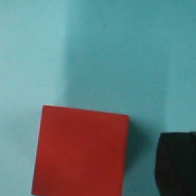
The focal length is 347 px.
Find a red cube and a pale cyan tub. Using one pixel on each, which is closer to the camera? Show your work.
Red cube: at (80, 156), depth ≈ 13.8 cm
Pale cyan tub: at (53, 12), depth ≈ 18.3 cm
Comparison: 13.8 < 18.3
Closer to the camera: red cube
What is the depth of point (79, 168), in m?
0.138
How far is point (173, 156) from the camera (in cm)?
9.8
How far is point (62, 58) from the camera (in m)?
0.179
